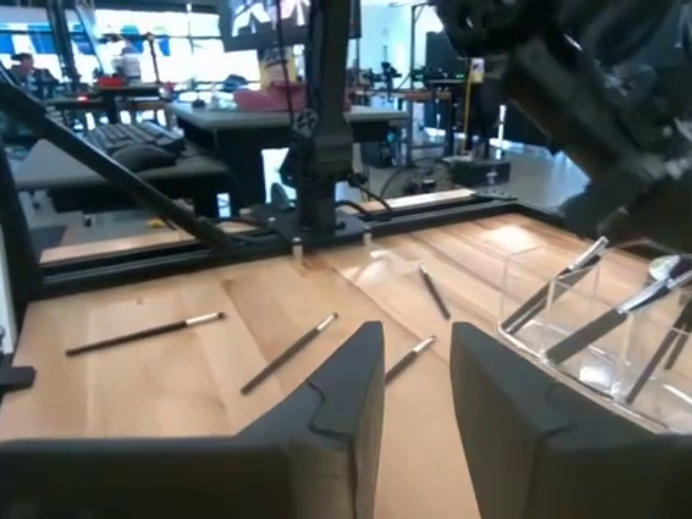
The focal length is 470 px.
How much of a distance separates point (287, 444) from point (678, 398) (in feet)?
1.376

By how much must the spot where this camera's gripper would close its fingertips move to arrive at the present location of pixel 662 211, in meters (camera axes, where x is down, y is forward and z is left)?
(-0.051, 0.183, -0.190)

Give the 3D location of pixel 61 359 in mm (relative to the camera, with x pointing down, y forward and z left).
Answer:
(88, 423, 249)

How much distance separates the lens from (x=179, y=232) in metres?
0.669

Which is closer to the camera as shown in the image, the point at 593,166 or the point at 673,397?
the point at 593,166

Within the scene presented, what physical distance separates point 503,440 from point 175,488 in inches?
2.19

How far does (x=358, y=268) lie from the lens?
0.593 meters

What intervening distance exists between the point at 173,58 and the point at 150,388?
404.9cm

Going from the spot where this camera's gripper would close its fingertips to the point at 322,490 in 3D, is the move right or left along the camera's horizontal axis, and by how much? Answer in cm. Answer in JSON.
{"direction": "left", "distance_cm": 2.0}

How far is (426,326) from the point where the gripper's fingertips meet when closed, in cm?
36.0

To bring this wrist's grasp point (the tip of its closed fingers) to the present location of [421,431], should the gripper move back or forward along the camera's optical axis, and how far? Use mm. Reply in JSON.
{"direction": "forward", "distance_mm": 217}

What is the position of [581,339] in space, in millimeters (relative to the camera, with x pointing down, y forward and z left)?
(67, 375, -196)

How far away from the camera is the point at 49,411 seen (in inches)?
14.20

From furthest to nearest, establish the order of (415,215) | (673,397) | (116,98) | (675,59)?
(116,98)
(415,215)
(673,397)
(675,59)

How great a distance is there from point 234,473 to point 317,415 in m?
0.028

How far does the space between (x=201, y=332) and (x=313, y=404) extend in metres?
0.419

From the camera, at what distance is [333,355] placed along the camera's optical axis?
84mm

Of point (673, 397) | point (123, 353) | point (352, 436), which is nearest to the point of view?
point (352, 436)

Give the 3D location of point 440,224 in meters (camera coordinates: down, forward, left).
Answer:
(-0.057, 0.749, -0.154)

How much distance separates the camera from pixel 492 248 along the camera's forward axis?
654 millimetres

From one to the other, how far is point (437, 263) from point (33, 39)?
4648 mm

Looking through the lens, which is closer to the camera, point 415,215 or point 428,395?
point 428,395

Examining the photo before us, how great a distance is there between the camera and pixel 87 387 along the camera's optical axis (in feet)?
1.269

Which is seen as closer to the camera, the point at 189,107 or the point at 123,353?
the point at 123,353

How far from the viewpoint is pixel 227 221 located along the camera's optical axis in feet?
2.514

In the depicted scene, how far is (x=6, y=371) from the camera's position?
0.396 metres

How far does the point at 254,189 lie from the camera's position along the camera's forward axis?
958 millimetres
